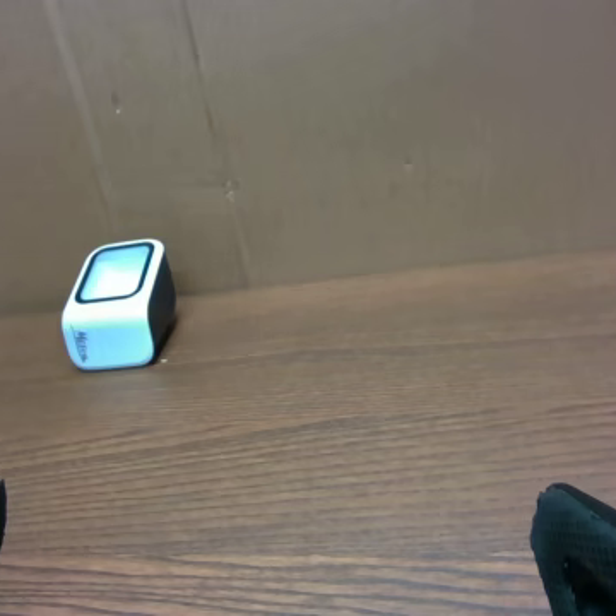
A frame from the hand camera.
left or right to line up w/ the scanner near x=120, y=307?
left
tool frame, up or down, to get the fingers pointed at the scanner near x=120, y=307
down
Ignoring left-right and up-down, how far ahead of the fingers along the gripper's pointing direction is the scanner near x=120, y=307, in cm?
39.8
